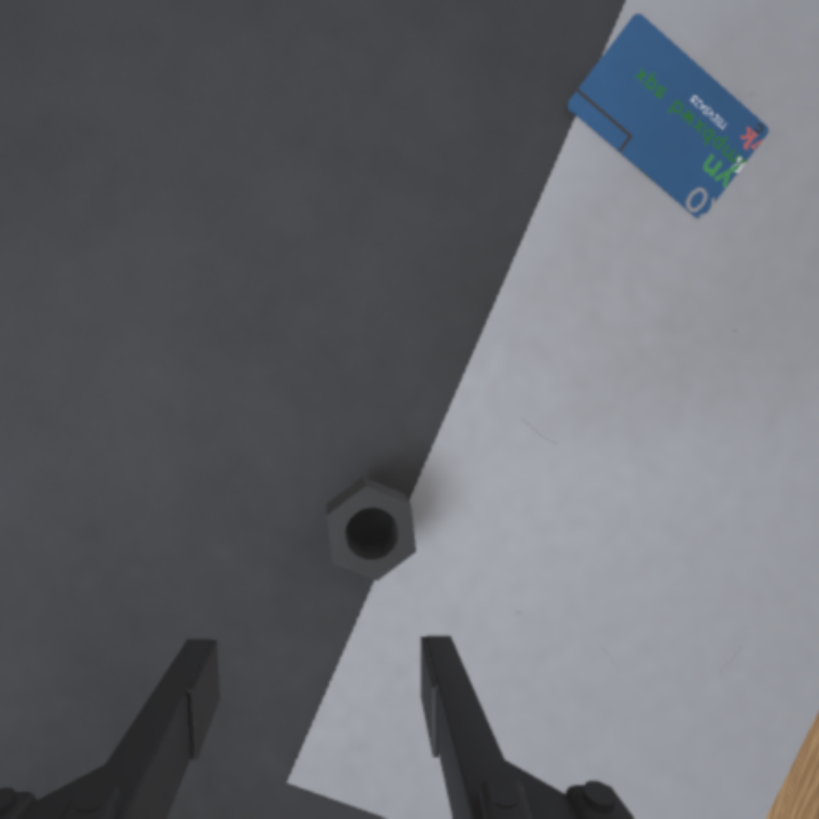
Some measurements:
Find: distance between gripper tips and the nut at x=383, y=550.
About 11.0 centimeters.

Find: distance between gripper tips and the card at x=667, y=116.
About 28.2 centimeters.

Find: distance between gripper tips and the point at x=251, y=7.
About 27.0 centimeters.

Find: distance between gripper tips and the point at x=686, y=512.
About 22.0 centimeters.

